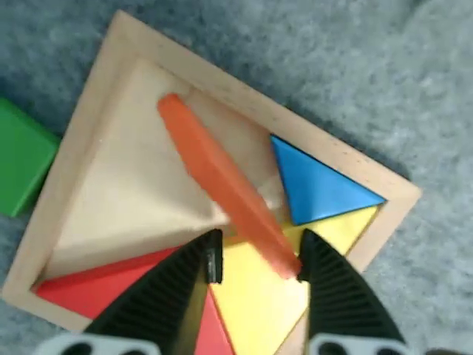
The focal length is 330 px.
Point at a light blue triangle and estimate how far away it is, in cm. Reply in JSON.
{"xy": [318, 189], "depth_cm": 12.0}
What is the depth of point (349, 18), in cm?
11.2
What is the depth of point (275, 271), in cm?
11.7
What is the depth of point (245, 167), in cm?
12.3
